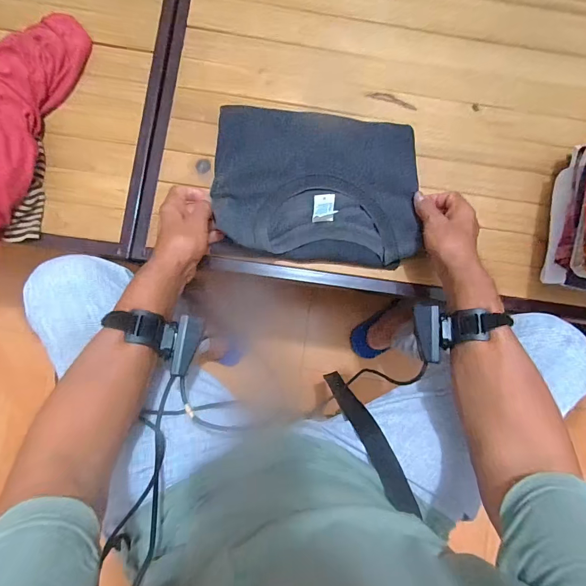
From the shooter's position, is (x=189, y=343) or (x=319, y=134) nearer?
(x=189, y=343)

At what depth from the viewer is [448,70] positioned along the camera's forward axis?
0.618 meters

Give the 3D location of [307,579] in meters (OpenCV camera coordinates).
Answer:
(0.011, 0.209, 0.265)

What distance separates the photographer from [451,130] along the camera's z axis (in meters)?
0.598

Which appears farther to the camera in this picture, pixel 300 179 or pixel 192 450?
pixel 300 179

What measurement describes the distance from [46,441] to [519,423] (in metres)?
0.430

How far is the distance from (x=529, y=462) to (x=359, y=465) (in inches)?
7.47

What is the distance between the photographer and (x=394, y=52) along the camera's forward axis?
606 mm

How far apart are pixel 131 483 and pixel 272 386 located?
48.3cm

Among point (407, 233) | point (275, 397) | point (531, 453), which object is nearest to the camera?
point (531, 453)

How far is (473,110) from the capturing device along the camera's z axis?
0.590m

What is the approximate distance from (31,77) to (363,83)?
49.1 centimetres

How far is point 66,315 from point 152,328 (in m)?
0.128

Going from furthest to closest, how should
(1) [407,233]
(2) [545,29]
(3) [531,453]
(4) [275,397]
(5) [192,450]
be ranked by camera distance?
(4) [275,397] → (2) [545,29] → (1) [407,233] → (5) [192,450] → (3) [531,453]

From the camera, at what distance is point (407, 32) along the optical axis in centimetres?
60.8

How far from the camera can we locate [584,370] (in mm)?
455

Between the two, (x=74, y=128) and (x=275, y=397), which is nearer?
(x=74, y=128)

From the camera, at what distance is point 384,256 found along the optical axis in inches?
20.63

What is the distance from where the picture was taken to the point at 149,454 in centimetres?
44.0

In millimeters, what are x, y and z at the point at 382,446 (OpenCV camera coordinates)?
(119, 203, 482)

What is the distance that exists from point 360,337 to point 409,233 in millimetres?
438

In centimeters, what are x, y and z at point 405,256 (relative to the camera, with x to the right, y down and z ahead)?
(16.1, -5.3, 52.2)

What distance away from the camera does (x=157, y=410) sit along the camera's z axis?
0.456 meters
